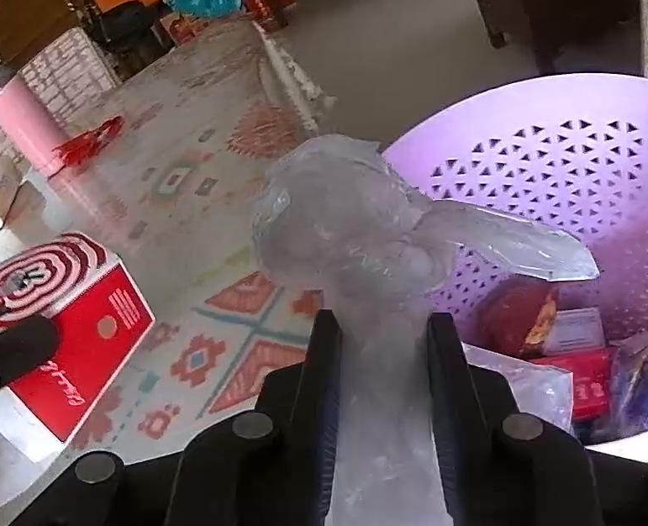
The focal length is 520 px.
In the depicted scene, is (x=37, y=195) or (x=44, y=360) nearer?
(x=44, y=360)

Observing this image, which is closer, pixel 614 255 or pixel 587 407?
pixel 587 407

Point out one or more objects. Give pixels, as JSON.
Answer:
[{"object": "crumpled clear plastic bag", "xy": [361, 226]}]

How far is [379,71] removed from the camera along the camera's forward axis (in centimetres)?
202.3

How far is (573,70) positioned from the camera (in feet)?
4.679

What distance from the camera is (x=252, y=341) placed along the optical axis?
10.46 inches

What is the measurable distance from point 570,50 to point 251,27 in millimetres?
1293

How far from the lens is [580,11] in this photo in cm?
136.4

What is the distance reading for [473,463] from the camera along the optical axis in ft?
0.235

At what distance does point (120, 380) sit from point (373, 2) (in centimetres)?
277.7

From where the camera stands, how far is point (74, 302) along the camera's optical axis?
19.7 centimetres

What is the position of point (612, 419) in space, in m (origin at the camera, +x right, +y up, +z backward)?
(0.175, -0.104, -0.277)

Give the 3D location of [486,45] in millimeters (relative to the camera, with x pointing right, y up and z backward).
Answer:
(619, 829, -1788)

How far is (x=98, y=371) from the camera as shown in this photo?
207 millimetres

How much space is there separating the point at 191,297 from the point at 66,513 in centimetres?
26.1

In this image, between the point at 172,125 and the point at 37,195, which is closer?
the point at 172,125

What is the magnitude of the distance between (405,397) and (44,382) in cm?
15.3

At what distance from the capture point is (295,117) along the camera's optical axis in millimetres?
448
